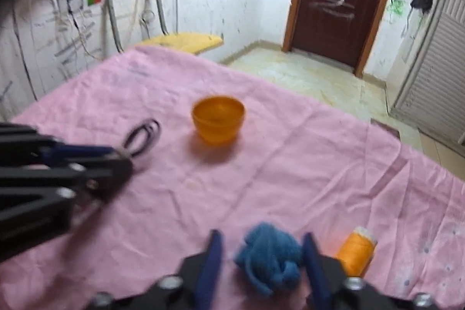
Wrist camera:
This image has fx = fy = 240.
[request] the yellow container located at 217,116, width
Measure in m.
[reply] Approximately 0.04 meters.
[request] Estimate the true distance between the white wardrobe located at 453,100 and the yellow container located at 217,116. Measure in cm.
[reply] Approximately 207 centimeters.
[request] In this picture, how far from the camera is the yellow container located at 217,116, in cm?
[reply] Approximately 18 centimeters.
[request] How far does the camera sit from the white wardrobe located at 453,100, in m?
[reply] Approximately 1.36 meters.
